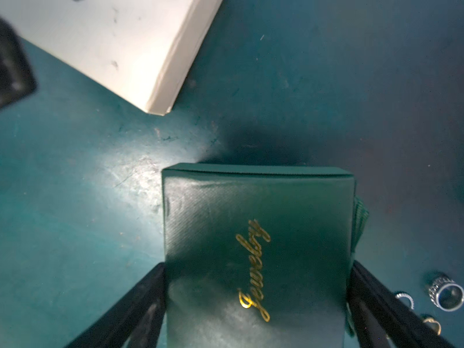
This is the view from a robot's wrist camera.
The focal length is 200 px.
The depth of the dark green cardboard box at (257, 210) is 8.2 cm.
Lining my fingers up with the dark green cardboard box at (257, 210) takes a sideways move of 0.3 cm to the left.
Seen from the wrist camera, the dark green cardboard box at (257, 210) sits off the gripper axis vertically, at 3.6 cm up.
